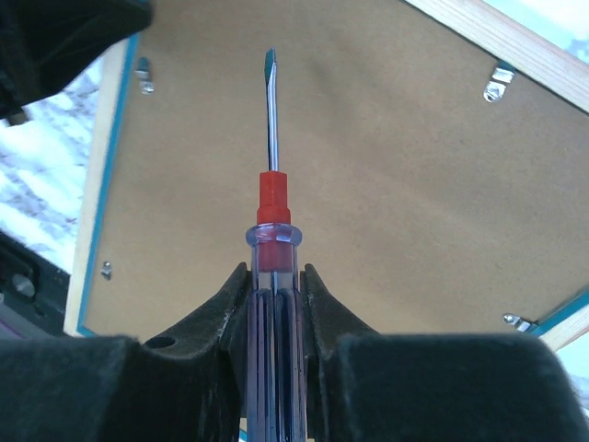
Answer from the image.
**Question:** Which is at a greater distance from the camera, the point at <224, 296> or the point at <181, 161>?
**Answer:** point at <181, 161>

**Question:** Is the point at <355, 129> nearer the camera than the point at <360, 260>, or is it the reverse?
**Answer:** point at <355, 129>

**Question:** The point at <360, 214> — depth? Answer in cm. No need to be exact. Number only.
**Answer:** 24

**Question:** Using depth, how far is the point at <355, 129> from the point at <518, 148>? Answer in cm. No need to be exact. Number only.
**Answer:** 9

**Question:** Which has the lower depth value, the point at <486, 280> or the point at <518, 148>?
**Answer:** point at <518, 148>

